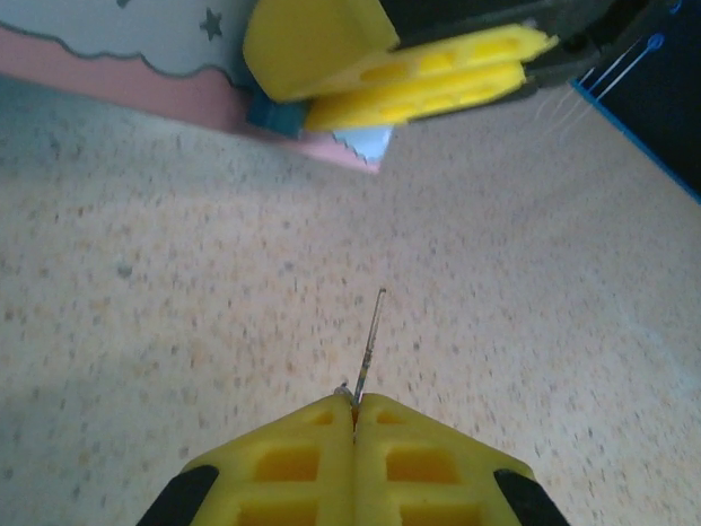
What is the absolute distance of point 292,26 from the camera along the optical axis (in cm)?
9.4

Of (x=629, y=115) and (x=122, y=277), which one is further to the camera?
(x=629, y=115)

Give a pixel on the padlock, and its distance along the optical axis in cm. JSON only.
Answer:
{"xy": [273, 112], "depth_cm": 11.0}

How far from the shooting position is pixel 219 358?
17.2 centimetres

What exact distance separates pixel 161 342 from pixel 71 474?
50mm

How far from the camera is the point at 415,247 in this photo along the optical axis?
0.863 ft

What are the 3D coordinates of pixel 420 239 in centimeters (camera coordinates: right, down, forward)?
(4.3, -1.4, 26.9)

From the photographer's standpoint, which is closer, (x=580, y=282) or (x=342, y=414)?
(x=342, y=414)

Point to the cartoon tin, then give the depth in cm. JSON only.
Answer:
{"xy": [112, 35], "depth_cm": 9.0}

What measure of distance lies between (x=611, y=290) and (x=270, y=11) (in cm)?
33.2

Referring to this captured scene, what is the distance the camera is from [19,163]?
0.600 ft

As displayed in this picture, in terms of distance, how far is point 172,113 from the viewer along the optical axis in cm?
10.8

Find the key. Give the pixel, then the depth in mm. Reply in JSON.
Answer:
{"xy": [368, 334], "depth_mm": 209}

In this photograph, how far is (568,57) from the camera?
0.11 metres

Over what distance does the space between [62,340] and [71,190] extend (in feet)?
0.23

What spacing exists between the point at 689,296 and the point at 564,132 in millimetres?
214

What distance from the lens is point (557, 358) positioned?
0.26m

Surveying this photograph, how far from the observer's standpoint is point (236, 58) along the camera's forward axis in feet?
0.37

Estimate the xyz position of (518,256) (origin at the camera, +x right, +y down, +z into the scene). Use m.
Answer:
(0.117, -0.004, 0.305)

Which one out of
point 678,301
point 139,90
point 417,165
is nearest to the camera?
point 139,90
